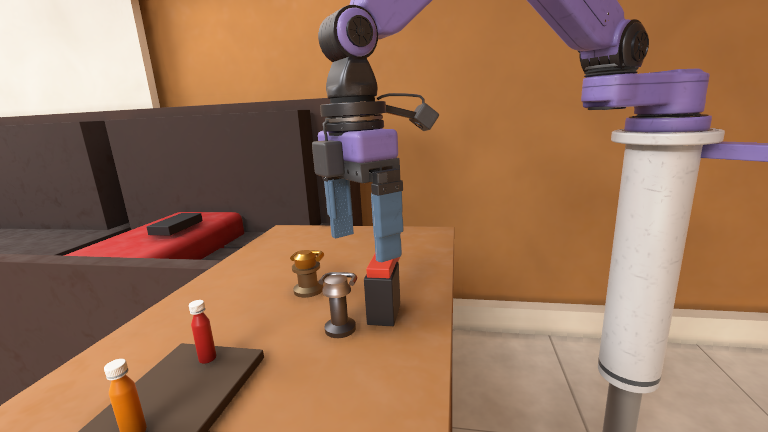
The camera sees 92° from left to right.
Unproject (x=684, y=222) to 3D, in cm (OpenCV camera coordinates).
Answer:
(54.5, 1.2, 67.6)

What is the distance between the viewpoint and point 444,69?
5.259ft

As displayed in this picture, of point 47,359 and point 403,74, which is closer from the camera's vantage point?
point 47,359

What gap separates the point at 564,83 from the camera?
153.3 cm

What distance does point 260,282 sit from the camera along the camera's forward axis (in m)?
0.755

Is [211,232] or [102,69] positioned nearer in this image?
[211,232]

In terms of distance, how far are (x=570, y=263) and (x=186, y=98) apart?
2026 mm

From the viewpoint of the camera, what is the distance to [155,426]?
15.48 inches

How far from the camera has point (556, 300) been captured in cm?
179.5

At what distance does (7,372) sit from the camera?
106.9 centimetres

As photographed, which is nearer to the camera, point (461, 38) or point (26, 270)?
point (26, 270)

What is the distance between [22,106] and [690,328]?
11.019ft

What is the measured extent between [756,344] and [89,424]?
224.4 centimetres

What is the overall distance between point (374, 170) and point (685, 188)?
0.606m

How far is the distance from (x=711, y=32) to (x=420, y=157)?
46.60 inches

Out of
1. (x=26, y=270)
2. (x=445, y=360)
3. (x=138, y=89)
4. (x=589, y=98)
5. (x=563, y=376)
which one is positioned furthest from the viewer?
(x=138, y=89)

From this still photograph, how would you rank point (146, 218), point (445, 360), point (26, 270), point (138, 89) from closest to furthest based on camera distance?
point (445, 360)
point (26, 270)
point (146, 218)
point (138, 89)

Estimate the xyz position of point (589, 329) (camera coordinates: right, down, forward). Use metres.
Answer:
(0.932, 0.515, 1.690)

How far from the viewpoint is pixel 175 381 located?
460mm

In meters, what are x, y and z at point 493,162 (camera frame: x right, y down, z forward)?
(0.491, -0.240, 1.672)

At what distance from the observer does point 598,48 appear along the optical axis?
58.6 centimetres

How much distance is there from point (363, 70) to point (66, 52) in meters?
2.155

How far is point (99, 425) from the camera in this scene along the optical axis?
398 mm
